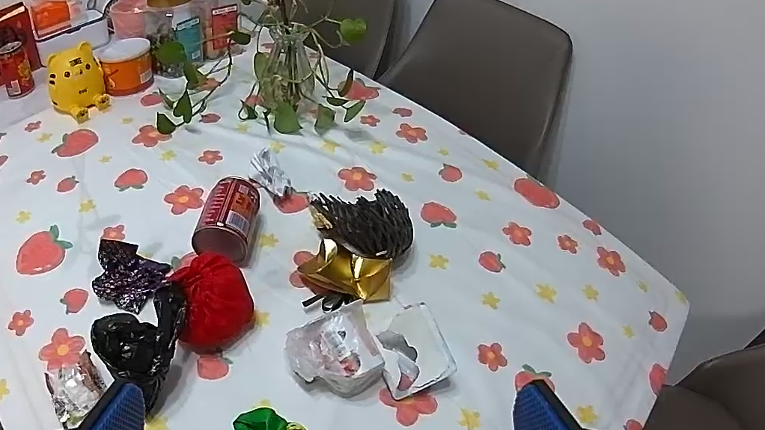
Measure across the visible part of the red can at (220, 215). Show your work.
Real size: about 6.1 cm
Edges: (202, 210), (254, 225)
Apparent size = sqrt((254 - 202)^2 + (225 - 210)^2) = 54 px
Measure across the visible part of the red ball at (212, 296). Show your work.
Real size: about 9.3 cm
Edges: (205, 253), (220, 346)
Apparent size = sqrt((220 - 205)^2 + (346 - 253)^2) = 94 px
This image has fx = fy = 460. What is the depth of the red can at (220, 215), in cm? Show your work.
Depth = focal length * real size / apparent size = 460 * 6.1 / 54 = 52.0 cm
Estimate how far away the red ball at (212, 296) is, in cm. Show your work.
Depth = focal length * real size / apparent size = 460 * 9.3 / 94 = 45.5 cm
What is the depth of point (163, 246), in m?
0.538
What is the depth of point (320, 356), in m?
0.410
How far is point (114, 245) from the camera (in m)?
0.477
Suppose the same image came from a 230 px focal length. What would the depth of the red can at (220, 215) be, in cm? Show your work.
Depth = focal length * real size / apparent size = 230 * 6.1 / 54 = 26.0 cm
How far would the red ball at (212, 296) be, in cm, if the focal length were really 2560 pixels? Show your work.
Depth = focal length * real size / apparent size = 2560 * 9.3 / 94 = 253.3 cm
